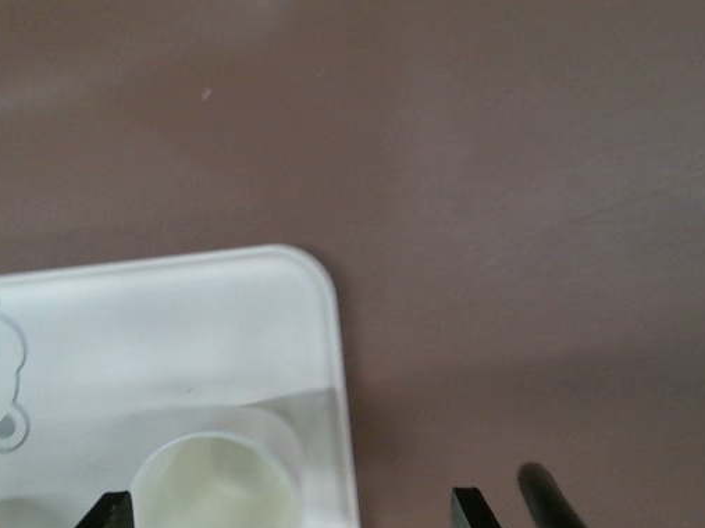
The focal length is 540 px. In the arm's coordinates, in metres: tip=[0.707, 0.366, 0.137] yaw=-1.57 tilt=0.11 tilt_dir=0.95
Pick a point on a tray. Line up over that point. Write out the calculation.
Tray: at (78, 367)
Going straight down, the gripper lands at: (328, 396)
Gap right in the image ≈ -0.145 m
Gap up in the image ≈ 0.016 m
Image right, in the arm's axes = (cos(yaw), sin(yaw)) = (cos(-1.57), sin(-1.57)) = (0.001, -1.000)
Image up, in the arm's axes = (-sin(yaw), cos(yaw)) = (1.000, 0.001)
Move = gap right * image right + gap up * image up = -0.145 * (0.001, -1.000) + 0.016 * (1.000, 0.001) = (0.016, 0.145) m
Goal = tip + move = (0.707, 0.366) + (0.016, 0.145) = (0.723, 0.511) m
Distance to move = sqrt(0.016^2 + 0.145^2) = 0.146 m
Lined up already (within 0.02 m)? 0.146 >= 0.02, so no
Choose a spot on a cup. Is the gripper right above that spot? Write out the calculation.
Cup: at (217, 500)
Going straight down, the gripper lands at: (328, 396)
Gap right in the image ≈ -0.064 m
Gap up in the image ≈ -0.060 m
Image right, in the arm's axes = (cos(yaw), sin(yaw)) = (cos(-1.57), sin(-1.57)) = (0.001, -1.000)
Image up, in the arm's axes = (-sin(yaw), cos(yaw)) = (1.000, 0.001)
Move = gap right * image right + gap up * image up = -0.064 * (0.001, -1.000) + (-0.060) * (1.000, 0.001) = (-0.060, 0.064) m
Goal = tip + move = (0.707, 0.366) + (-0.060, 0.064) = (0.647, 0.430) m
Distance to move = sqrt((-0.060)^2 + 0.064^2) = 0.088 m
Lined up (within 0.02 m)? 0.088 >= 0.02, so no
